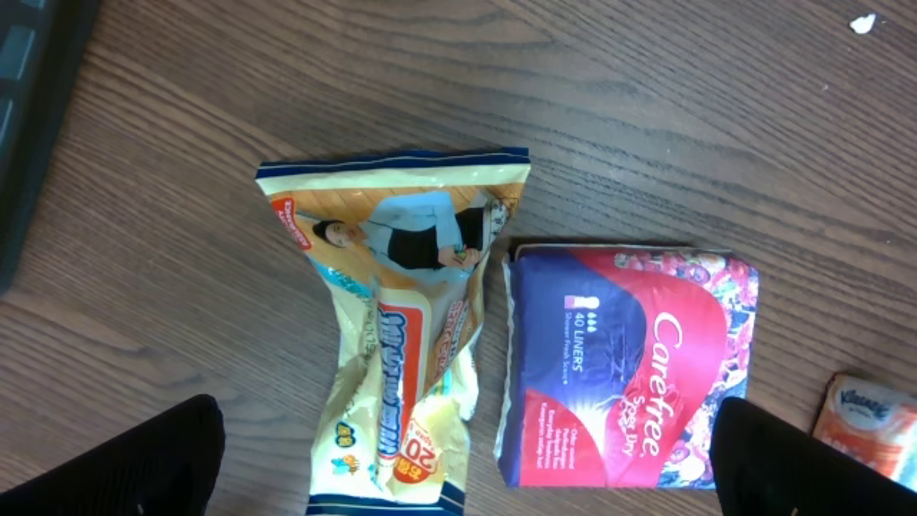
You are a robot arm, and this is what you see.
<question>In a top-bottom mirrored copy of this photo, which side shows the pad packet located at column 632, row 316, right or left?</question>
<answer>right</answer>
<question>If something struck the pad packet located at column 632, row 316 on its left as seen in the photo, would the pad packet located at column 632, row 316 move toward the middle or the edge of the frame?</question>
<answer>the edge</answer>
